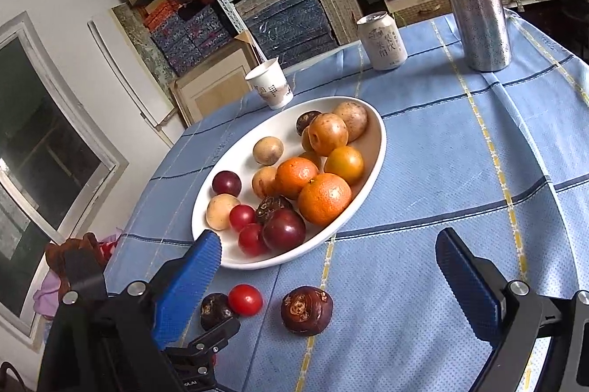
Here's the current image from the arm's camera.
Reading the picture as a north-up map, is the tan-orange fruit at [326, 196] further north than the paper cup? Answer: no
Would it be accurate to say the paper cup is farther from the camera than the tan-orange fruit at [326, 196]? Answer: yes
